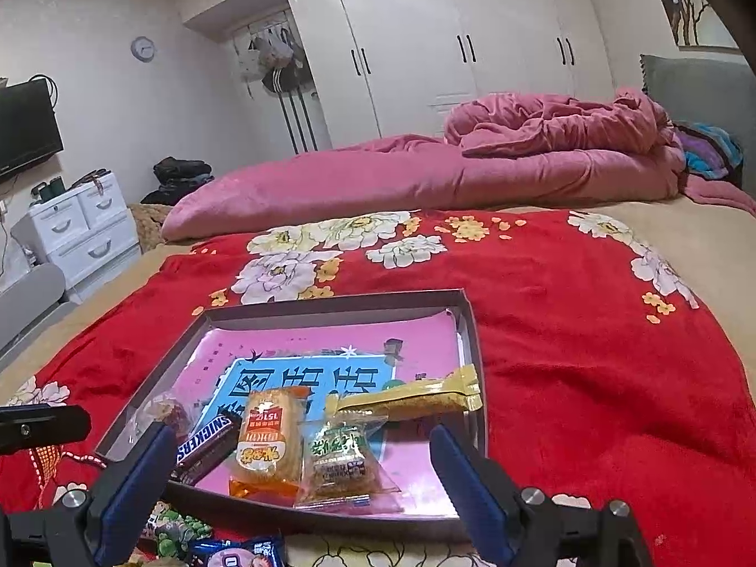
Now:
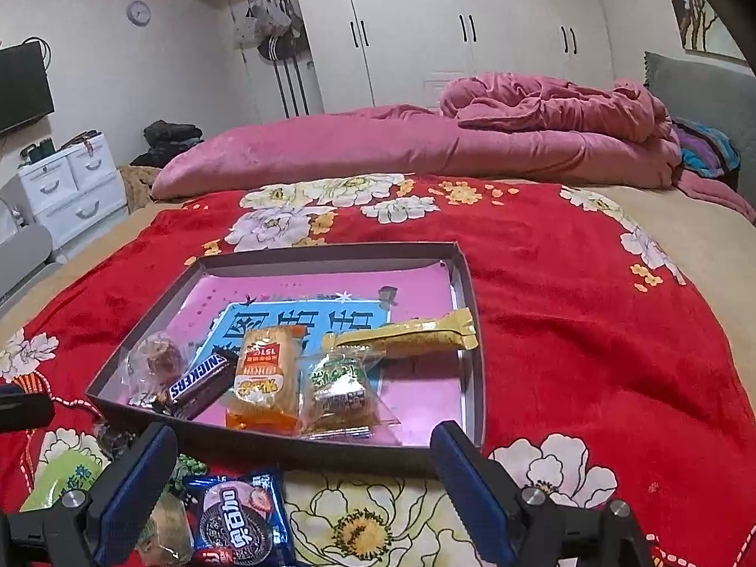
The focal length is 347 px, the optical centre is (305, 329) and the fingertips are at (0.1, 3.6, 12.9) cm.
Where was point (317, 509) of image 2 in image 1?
out of view
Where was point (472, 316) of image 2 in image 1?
[477, 373]
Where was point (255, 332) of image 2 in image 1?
[259, 394]
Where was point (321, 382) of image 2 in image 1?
[321, 451]
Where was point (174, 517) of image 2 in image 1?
out of view
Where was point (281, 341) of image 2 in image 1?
[283, 405]
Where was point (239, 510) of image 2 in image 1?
out of view
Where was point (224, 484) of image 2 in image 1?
[227, 550]
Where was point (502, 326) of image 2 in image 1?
[510, 378]
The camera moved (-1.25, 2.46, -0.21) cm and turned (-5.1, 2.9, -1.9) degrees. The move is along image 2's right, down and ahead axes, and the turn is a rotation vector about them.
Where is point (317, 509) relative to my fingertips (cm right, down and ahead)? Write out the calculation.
Match in image 1: out of view, so can't triangulate
Depth by eye ≈ 17.8 cm
Right of the camera ≈ 0.7 cm
Down from the camera ≈ 10.2 cm
Offset = (right, down, depth) − fingertips = (0.7, 10.2, 17.8) − (0.1, 3.6, 12.9) = (0.6, 6.6, 4.9) cm
Between the fingers? no
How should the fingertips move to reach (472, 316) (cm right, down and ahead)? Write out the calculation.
Match in image 1: (477, 373)
Lens distortion: too large to triangulate
Depth by eye ≈ 23.7 cm
Right of the camera ≈ 12.4 cm
Down from the camera ≈ -1.0 cm
Offset = (right, down, depth) − fingertips = (12.4, -1.0, 23.7) − (0.1, 3.6, 12.9) = (12.3, -4.6, 10.8) cm
Between the fingers? no
